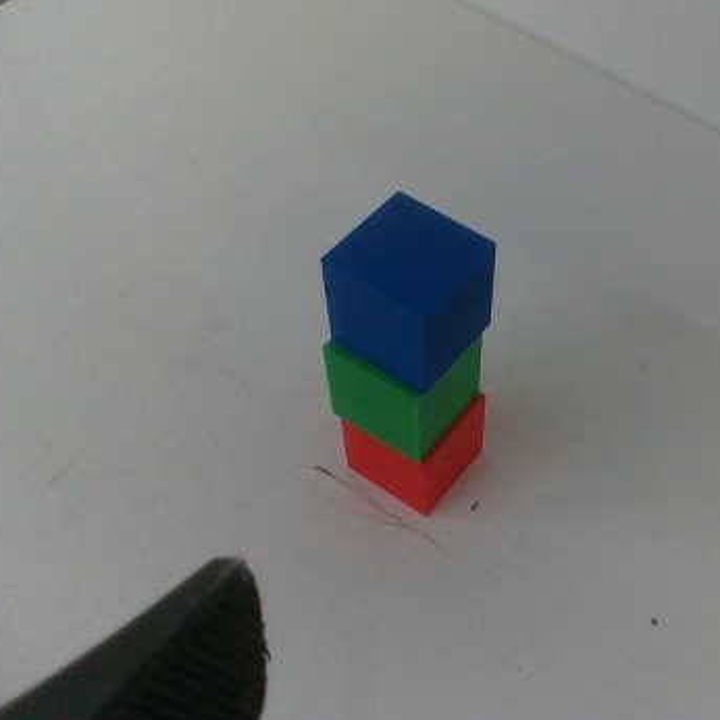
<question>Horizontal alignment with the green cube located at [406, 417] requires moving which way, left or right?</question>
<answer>left</answer>
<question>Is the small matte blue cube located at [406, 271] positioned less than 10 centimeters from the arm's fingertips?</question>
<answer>No</answer>
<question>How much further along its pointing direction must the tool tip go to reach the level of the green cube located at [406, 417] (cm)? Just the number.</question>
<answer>27.6</answer>
